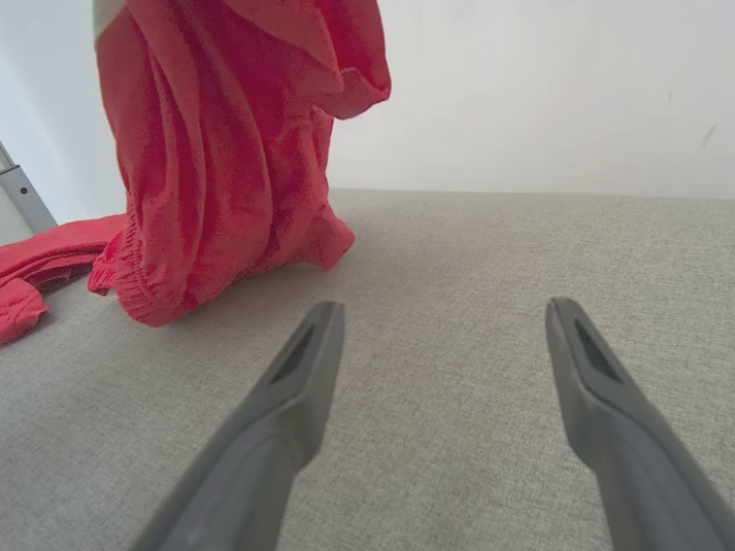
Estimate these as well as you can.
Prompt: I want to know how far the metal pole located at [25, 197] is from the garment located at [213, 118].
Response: 99.4cm.

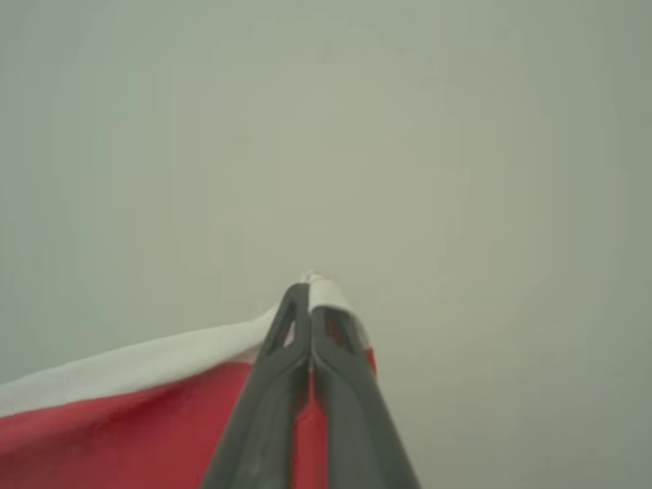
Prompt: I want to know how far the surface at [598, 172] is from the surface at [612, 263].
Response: 7.7cm.

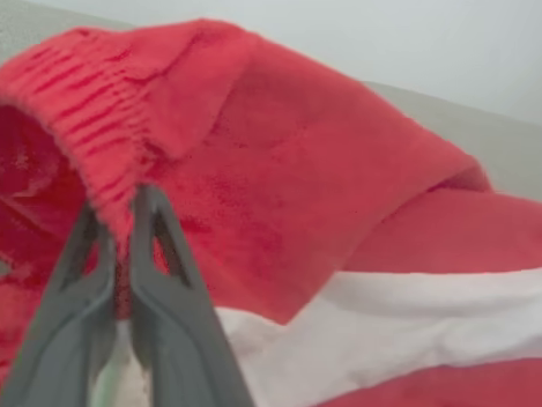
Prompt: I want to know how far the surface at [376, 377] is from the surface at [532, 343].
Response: 5.2cm.

